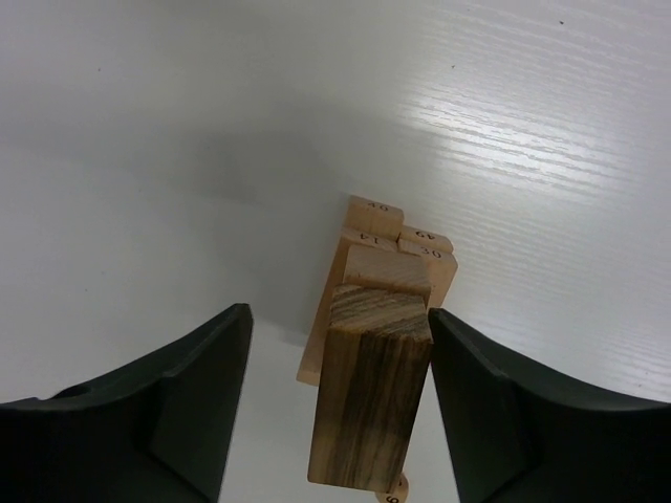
1. On which side, left or right, of the fingers is the darker streaked block located at column 372, row 398?
Right.
2. Could you estimate how far the darker streaked block located at column 372, row 398 is from the camera?
11.7 centimeters.
